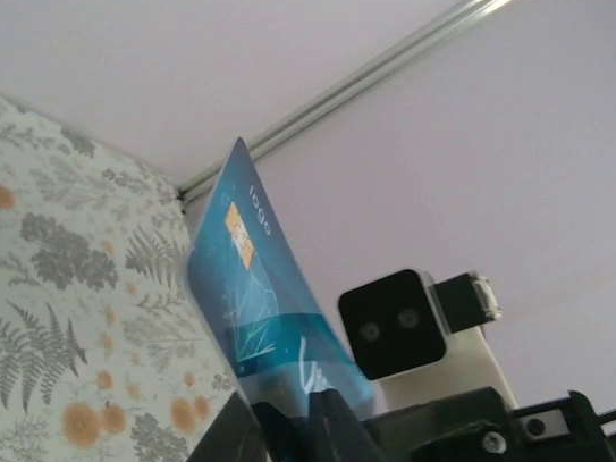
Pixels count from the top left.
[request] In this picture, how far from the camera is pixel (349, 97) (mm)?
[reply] 795 mm.
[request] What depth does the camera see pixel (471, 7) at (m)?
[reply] 0.74 m.
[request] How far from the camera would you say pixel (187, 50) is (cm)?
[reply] 61 cm.
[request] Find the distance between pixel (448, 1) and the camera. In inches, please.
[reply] 29 in.
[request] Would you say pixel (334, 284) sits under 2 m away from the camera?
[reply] Yep.
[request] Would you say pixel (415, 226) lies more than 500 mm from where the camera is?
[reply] Yep.
